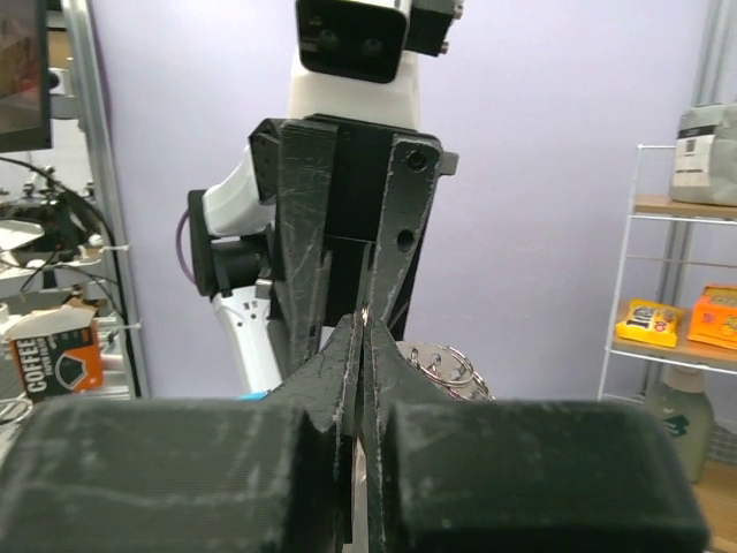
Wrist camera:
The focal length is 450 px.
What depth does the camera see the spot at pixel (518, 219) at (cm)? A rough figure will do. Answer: 81 centimeters.
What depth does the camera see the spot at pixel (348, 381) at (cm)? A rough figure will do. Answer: 9 centimeters.
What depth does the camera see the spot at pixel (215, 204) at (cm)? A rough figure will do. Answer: 47 centimeters.
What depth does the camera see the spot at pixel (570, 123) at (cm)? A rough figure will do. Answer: 78 centimeters.
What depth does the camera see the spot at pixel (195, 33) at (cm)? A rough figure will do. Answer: 64 centimeters.
